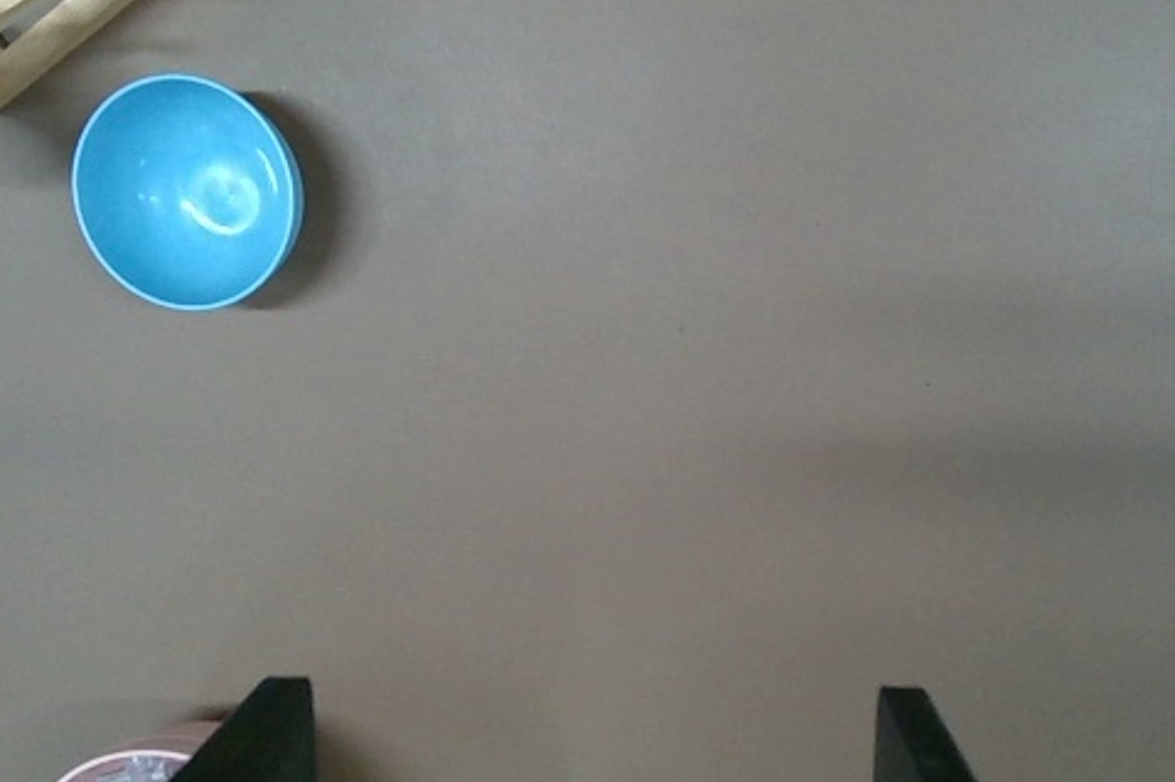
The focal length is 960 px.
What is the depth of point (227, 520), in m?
0.631
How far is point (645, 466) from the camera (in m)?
0.608
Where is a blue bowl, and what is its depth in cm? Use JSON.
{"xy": [188, 190], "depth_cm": 58.0}
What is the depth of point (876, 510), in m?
0.605
